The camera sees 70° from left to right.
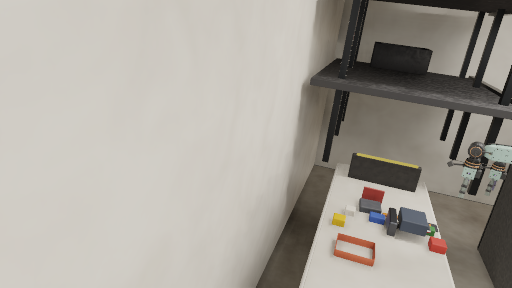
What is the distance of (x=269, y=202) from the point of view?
2.805 metres

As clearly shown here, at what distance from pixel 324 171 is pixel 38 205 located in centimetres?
503.9

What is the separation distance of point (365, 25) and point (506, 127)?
225.7 cm

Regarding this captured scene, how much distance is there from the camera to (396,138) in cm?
520.1

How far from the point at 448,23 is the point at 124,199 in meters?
4.881

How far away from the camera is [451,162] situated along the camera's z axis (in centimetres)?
175.7

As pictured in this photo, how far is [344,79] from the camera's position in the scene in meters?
3.106

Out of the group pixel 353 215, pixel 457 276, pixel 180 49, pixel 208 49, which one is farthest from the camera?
pixel 457 276

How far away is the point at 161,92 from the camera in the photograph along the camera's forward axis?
978 millimetres

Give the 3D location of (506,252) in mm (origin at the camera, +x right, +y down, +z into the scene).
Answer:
(2260, 979, 3290)

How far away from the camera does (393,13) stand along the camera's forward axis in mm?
4748

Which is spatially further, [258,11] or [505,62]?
[505,62]

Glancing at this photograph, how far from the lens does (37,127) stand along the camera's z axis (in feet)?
2.043

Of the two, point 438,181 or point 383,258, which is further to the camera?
point 438,181

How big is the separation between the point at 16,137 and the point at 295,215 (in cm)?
378.3

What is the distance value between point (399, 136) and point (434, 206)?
41.34 inches

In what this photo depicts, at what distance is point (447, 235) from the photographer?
4.163m

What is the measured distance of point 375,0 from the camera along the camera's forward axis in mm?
4412

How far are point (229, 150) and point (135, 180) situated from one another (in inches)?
27.80

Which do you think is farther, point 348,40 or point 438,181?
point 438,181

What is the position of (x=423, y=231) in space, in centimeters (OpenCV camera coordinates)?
(103.6, 54.1, 225.6)

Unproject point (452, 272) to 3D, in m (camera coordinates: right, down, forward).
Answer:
(1.900, 1.242, 3.526)

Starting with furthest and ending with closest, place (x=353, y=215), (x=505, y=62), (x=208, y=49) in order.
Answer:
(x=505, y=62), (x=353, y=215), (x=208, y=49)
